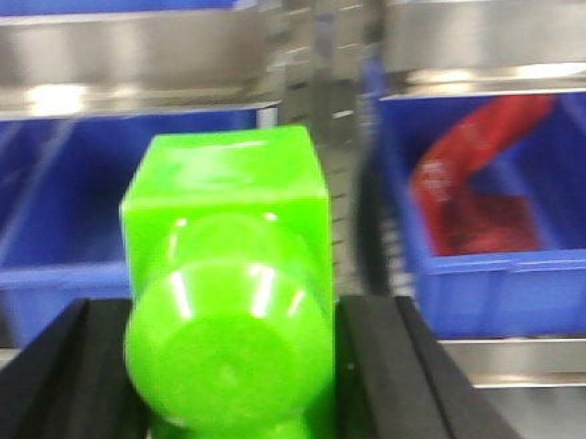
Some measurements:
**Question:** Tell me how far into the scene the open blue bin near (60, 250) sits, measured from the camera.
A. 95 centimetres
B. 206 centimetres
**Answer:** A. 95 centimetres

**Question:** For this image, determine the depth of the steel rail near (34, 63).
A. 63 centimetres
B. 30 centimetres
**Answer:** A. 63 centimetres

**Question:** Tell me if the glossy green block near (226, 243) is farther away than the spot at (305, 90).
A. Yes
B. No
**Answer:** B. No

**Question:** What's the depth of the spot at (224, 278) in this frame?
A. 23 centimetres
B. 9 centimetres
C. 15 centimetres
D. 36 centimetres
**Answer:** B. 9 centimetres

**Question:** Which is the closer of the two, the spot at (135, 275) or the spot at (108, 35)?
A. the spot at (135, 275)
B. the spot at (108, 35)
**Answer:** A. the spot at (135, 275)

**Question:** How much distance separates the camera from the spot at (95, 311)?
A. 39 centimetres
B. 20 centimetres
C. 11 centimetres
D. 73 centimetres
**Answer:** C. 11 centimetres

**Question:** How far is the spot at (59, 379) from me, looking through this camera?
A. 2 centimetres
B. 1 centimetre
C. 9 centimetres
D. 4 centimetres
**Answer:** C. 9 centimetres

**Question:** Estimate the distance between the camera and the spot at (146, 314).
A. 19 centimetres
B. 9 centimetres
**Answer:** B. 9 centimetres

